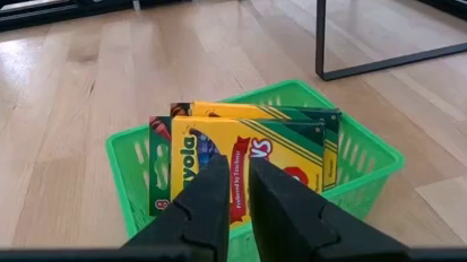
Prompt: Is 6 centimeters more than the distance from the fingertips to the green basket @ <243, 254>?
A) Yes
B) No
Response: B) No

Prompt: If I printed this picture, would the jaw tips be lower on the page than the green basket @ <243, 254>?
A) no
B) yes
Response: A) no

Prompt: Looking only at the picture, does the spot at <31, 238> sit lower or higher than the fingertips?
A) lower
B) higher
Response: A) lower

